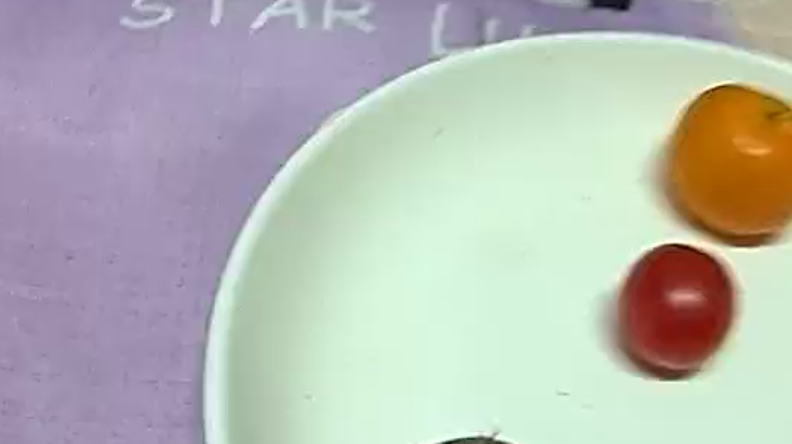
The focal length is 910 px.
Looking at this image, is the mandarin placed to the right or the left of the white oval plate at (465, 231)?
right
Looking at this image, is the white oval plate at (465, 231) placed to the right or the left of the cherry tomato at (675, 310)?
left
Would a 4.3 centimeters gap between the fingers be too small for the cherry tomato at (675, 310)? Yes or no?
No.
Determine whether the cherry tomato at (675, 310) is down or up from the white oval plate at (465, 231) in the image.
down
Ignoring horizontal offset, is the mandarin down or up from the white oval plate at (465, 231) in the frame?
up
